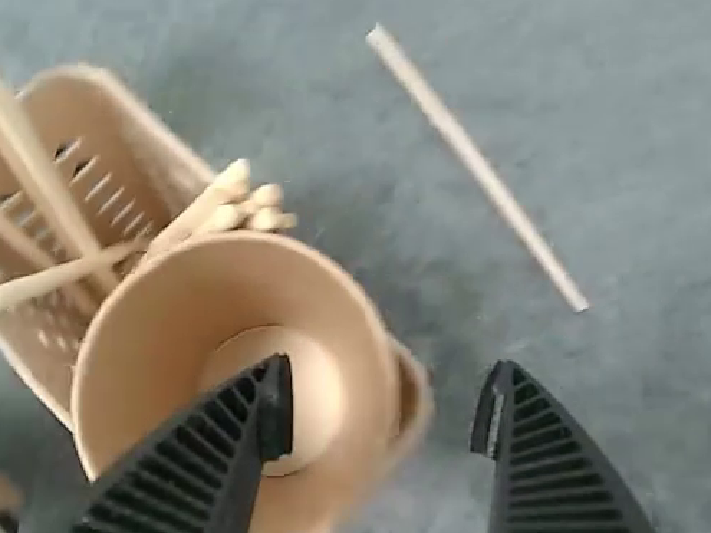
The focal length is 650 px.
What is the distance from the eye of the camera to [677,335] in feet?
1.105

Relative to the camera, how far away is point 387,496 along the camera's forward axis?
31.4cm

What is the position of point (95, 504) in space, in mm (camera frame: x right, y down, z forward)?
(-35, 32, 87)

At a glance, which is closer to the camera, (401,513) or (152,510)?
(152,510)

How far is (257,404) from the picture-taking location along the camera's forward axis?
0.117 metres

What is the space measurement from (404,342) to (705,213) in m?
0.174

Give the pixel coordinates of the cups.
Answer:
(230,361)

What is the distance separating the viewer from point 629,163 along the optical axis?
14.27 inches

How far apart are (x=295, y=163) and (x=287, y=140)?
0.014m

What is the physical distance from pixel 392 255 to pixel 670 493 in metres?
0.175

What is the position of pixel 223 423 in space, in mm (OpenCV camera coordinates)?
(-23, 27, 113)

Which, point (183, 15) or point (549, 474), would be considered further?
point (183, 15)

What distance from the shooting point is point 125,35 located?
37.0 centimetres

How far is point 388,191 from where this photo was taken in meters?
0.355

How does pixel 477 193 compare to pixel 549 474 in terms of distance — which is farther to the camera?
pixel 477 193

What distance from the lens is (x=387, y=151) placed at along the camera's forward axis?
36.2 centimetres

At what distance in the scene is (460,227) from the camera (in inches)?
13.80

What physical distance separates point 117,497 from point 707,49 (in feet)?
1.336
